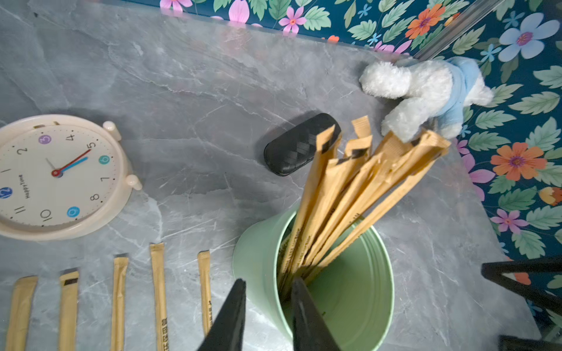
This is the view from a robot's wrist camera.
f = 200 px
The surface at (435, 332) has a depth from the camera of 13in.
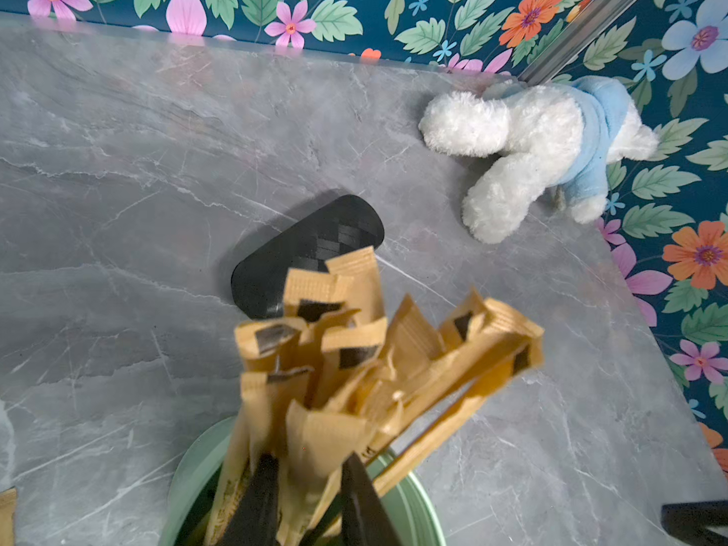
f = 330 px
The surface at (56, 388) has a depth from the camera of 8in.
